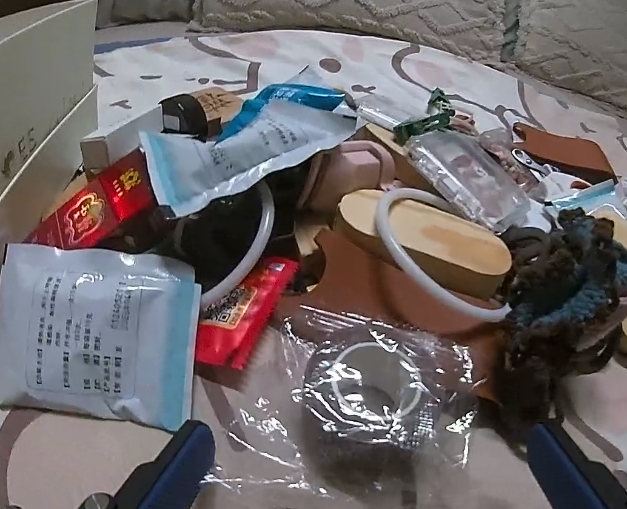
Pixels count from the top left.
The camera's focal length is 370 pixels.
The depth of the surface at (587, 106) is 0.673 metres.
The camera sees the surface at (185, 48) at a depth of 0.402 metres.
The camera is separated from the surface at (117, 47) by 0.422 metres.
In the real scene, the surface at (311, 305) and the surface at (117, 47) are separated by 0.513 metres, point to point.
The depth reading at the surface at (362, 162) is 0.185 metres.
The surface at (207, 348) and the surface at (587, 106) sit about 0.964 metres from each other.
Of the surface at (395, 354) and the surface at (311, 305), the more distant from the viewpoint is the surface at (311, 305).
